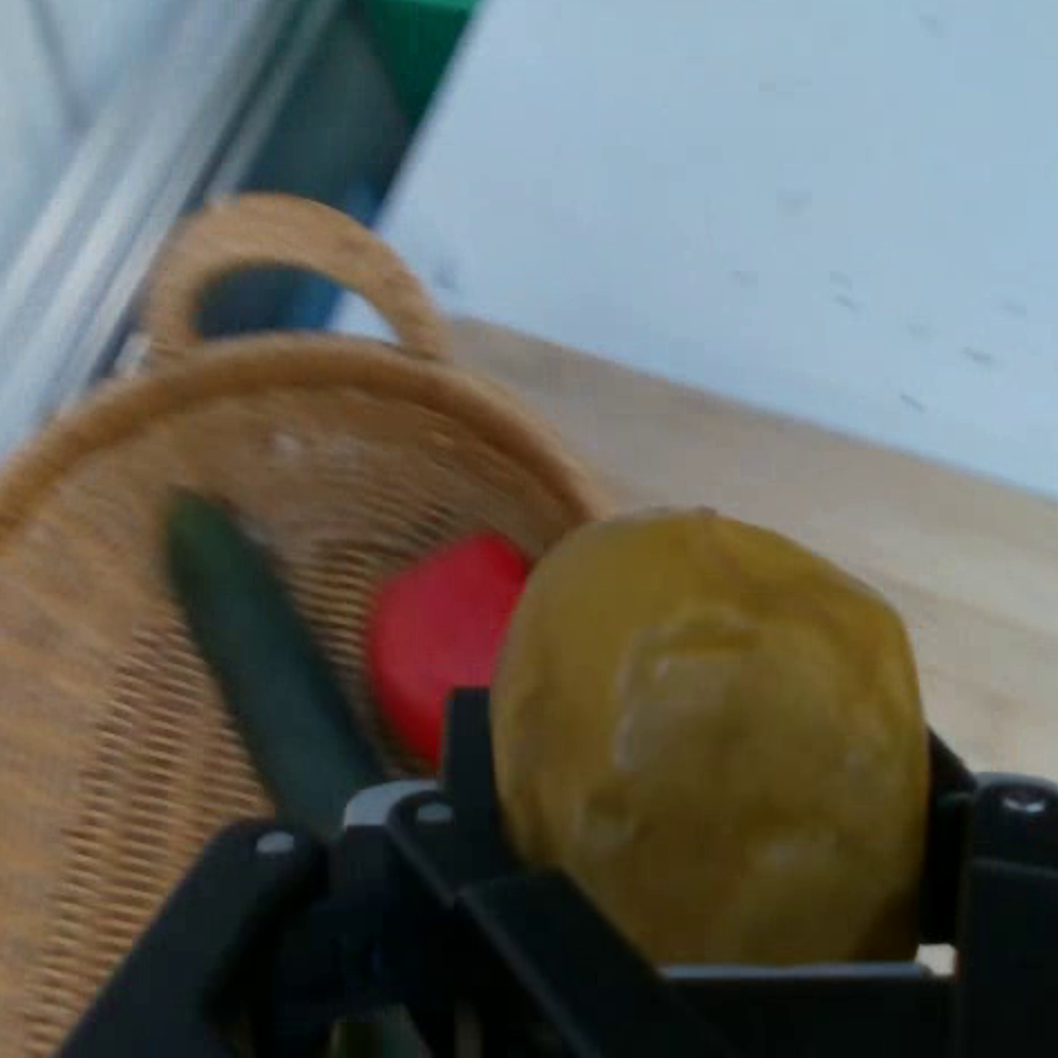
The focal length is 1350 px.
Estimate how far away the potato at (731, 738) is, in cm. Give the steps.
Actual span ≈ 4.6 cm
Endpoints: (493, 738), (927, 738)
Span in the image = 927 - 493 = 434 px
Distance = focal length * actual span / span in the image = 1350 * 4.6 / 434 = 14.3 cm
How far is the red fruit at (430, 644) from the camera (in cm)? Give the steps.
Actual span ≈ 7.0 cm
Endpoints: (394, 742), (471, 535)
Span in the image = sqrt((471 - 394)^2 + (742 - 535)^2) = 221 px
Distance = focal length * actual span / span in the image = 1350 * 7.0 / 221 = 42.8 cm
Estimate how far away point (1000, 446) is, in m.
0.464
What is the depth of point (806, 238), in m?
0.519
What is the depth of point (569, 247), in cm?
54.3
